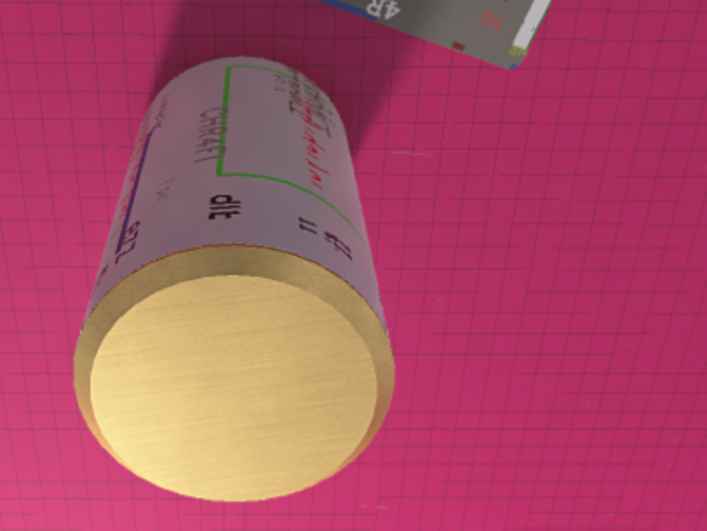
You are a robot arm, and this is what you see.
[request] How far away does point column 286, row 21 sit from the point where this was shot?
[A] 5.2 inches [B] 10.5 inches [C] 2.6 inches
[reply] B
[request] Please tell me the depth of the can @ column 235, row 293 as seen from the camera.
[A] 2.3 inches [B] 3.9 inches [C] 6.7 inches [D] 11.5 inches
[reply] C
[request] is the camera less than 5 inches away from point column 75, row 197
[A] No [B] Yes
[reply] A
